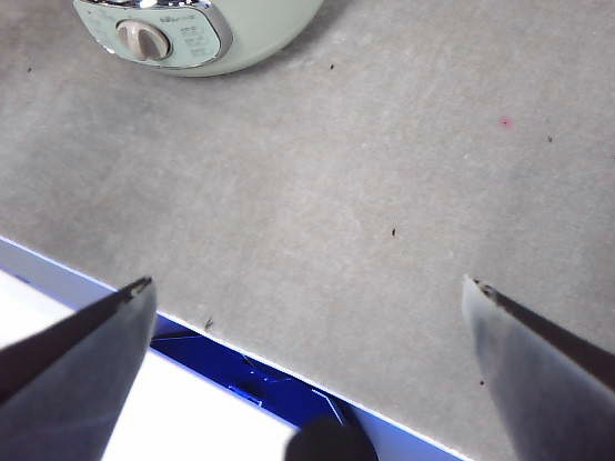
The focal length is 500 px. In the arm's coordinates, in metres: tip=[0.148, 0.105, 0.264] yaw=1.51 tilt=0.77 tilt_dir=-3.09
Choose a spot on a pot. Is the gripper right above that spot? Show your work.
Pot: at (255, 8)
Going straight down, the gripper lands at: (353, 361)
Gap right in the image ≈ -0.066 m
Gap up in the image ≈ 0.250 m
Image right, in the arm's axes = (cos(yaw), sin(yaw)) = (cos(1.51), sin(1.51)) = (0.061, 0.998)
Image up, in the arm's axes = (-sin(yaw), cos(yaw)) = (-0.998, 0.061)
Move = gap right × image right + gap up × image up = -0.066 × (0.061, 0.998) + 0.250 × (-0.998, 0.061) = (-0.254, -0.051) m
New position = tip + move = (0.148, 0.105) + (-0.254, -0.051) = (-0.106, 0.054) m
Distance to move = √((-0.254)² + (-0.051)²) = 0.259 m
Lined up (within 0.02 m)? 0.259 ≥ 0.02, so no
